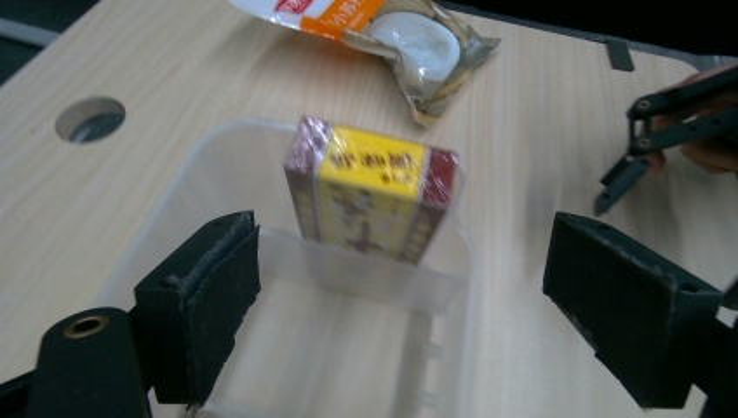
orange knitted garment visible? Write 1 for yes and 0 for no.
0
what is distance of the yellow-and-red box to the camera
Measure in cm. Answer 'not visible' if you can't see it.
13.0 centimeters
